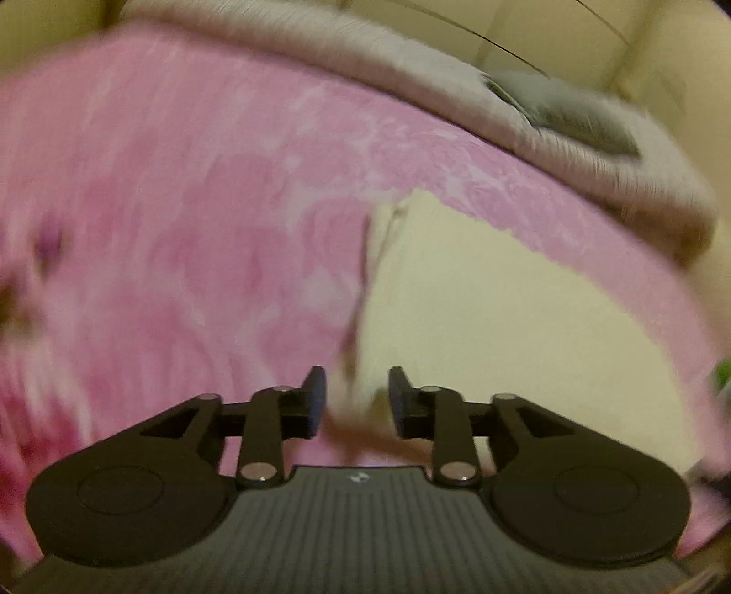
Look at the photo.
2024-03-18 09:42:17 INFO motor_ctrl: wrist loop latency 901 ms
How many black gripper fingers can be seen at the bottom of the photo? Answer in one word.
Two

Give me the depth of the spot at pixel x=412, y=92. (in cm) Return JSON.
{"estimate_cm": 62.7}

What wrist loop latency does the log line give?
901 ms

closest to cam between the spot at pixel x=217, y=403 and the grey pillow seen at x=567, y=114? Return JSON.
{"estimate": "spot at pixel x=217, y=403"}

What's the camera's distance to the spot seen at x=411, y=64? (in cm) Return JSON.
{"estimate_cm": 60.3}

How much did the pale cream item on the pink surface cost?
Can't tell from the photo

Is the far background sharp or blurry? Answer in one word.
Blurry

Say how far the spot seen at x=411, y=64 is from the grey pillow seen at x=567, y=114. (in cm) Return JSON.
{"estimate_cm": 42.5}

